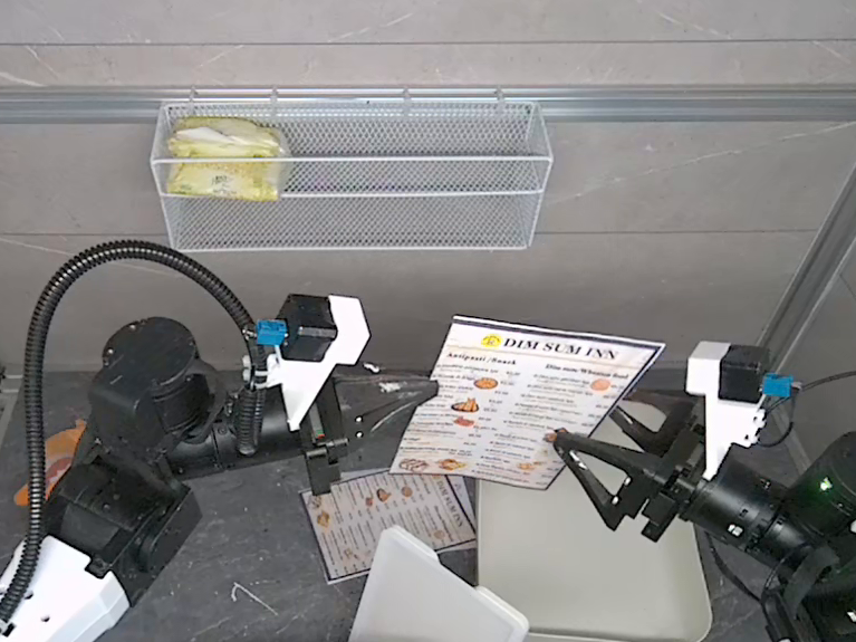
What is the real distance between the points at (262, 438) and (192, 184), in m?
0.453
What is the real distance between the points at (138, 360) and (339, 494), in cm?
63.3
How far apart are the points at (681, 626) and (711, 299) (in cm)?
49.6
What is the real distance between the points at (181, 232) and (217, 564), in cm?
41.0
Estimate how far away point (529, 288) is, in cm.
115.6
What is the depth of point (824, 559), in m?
0.529
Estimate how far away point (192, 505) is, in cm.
52.5
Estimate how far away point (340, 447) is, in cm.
51.7
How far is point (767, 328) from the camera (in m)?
1.220
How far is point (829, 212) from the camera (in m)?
1.063
